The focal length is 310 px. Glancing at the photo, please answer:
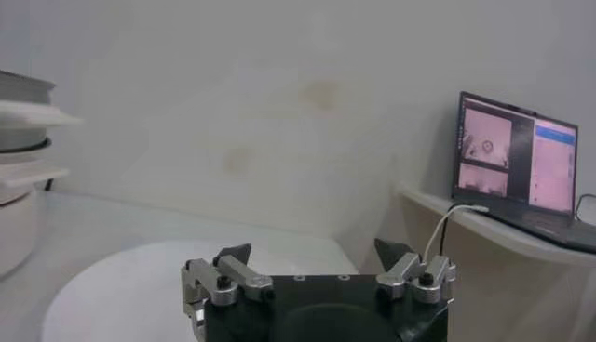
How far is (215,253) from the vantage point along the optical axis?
483 mm

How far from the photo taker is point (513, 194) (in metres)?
0.71

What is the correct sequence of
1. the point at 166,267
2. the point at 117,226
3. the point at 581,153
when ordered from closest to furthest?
the point at 166,267 → the point at 117,226 → the point at 581,153

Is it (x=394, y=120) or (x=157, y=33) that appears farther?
(x=394, y=120)

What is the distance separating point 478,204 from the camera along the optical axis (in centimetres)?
62.7

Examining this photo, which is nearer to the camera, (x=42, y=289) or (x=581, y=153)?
(x=42, y=289)

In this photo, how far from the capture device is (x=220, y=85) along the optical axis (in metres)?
0.63

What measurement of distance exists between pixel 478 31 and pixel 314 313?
815 millimetres

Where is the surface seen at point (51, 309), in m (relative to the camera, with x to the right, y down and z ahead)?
(-0.223, 0.119, 0.273)

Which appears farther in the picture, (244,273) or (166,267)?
(166,267)

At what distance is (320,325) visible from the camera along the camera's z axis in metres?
0.13

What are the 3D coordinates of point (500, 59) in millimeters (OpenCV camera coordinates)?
(487, -284, 738)

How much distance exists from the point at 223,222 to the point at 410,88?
51.8 cm

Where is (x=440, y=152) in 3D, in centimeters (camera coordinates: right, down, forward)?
(34.5, -5.9, 75.4)

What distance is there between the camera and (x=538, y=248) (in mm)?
401

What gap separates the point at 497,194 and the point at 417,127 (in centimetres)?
23.6

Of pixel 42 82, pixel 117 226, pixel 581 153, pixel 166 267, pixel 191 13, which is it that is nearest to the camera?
pixel 42 82

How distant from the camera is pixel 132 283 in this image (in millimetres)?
366

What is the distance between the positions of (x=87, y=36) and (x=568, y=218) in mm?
1101

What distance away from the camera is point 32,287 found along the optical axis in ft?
1.11

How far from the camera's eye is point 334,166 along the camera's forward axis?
2.326ft

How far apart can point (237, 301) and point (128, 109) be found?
59.7 cm

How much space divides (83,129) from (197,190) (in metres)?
0.25
